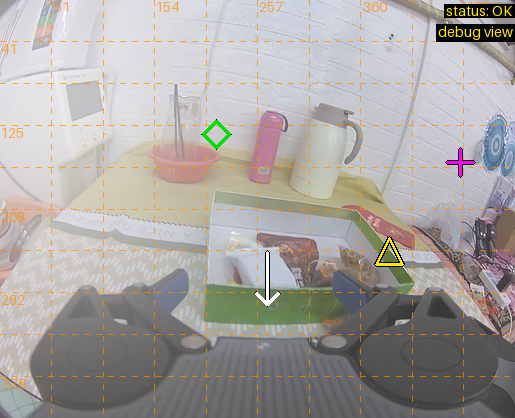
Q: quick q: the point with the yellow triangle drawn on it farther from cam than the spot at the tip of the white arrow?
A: yes
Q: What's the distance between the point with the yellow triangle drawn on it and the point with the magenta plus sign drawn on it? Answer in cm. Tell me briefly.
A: Just about 85.1cm.
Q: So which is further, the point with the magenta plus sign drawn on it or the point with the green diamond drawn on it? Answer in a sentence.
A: The point with the magenta plus sign drawn on it, by depth.
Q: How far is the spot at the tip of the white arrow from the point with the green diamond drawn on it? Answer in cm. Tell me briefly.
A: Just about 54.9cm.
